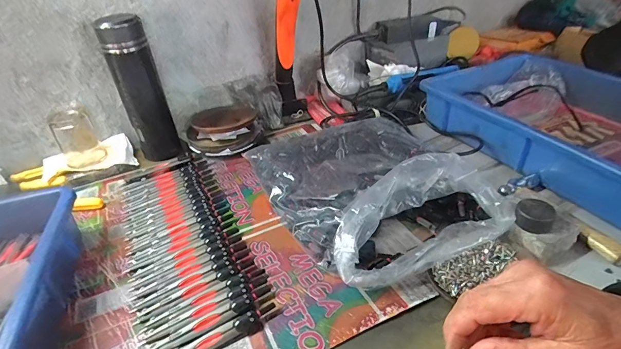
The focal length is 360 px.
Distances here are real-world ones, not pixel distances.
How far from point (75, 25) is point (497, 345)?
650mm

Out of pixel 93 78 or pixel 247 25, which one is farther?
pixel 247 25

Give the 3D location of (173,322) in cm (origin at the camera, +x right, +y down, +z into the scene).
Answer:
(-13.6, 14.7, 35.6)

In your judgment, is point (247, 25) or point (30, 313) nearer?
point (30, 313)

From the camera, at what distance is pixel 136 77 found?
55.0cm

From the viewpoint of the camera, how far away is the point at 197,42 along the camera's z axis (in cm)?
63.3

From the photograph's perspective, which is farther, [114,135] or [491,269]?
[114,135]

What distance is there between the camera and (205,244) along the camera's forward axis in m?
0.438

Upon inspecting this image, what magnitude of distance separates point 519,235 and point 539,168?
0.140m

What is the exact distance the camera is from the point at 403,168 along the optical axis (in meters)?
0.431

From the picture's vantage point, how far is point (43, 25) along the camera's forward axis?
519 mm

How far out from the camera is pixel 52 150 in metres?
0.598

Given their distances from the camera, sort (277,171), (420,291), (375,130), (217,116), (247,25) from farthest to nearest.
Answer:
(217,116)
(247,25)
(375,130)
(277,171)
(420,291)

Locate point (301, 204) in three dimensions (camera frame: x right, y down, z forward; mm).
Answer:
(-12, 39, 472)

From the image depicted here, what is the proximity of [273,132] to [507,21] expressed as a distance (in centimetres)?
70.6

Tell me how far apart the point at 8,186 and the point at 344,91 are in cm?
58.6

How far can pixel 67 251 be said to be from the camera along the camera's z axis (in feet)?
1.343

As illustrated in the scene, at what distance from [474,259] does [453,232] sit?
40 millimetres

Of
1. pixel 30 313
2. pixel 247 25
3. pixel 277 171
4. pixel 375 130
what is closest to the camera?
pixel 30 313

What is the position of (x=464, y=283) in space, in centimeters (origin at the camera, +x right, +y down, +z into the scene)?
(15.7, 11.1, 36.5)

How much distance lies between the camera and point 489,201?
1.393ft

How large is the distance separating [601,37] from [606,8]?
0.447m

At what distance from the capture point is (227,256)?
414 millimetres
